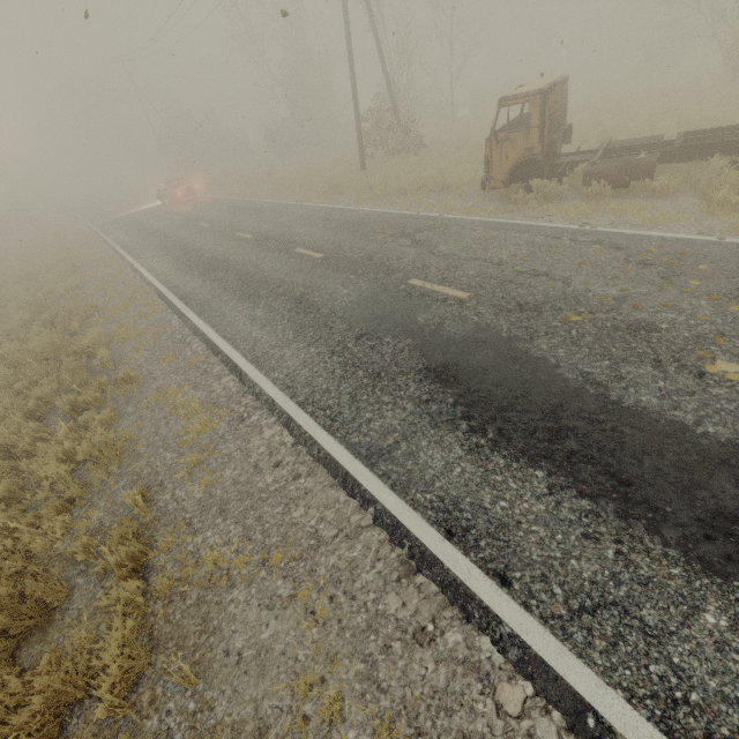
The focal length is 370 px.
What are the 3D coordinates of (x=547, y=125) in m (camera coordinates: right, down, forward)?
(4.65, -6.36, 9.62)

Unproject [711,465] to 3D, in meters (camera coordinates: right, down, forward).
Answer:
(3.07, 0.86, 3.31)

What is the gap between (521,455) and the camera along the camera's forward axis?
3.90 meters

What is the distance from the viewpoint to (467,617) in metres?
3.05

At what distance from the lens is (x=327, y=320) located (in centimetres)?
724

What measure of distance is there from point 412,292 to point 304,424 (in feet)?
11.5

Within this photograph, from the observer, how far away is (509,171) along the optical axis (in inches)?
409

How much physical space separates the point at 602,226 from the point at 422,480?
746cm

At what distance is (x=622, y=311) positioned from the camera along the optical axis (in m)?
5.28

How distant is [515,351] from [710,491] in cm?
253

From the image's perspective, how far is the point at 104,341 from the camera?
9.84 m

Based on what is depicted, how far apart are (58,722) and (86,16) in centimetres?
627

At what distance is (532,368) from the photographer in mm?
4805

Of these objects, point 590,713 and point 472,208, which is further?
point 472,208

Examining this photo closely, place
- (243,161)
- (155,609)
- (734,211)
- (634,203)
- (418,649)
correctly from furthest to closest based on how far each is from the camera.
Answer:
1. (243,161)
2. (634,203)
3. (734,211)
4. (155,609)
5. (418,649)

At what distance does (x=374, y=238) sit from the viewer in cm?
1032

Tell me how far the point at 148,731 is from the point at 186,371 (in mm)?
5693

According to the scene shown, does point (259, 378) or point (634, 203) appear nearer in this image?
point (259, 378)

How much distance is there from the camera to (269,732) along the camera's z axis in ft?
9.23

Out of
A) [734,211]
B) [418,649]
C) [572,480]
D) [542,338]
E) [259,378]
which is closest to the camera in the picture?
[418,649]

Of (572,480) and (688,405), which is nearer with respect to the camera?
(572,480)

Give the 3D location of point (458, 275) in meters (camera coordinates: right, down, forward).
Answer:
(1.78, -1.87, 7.34)
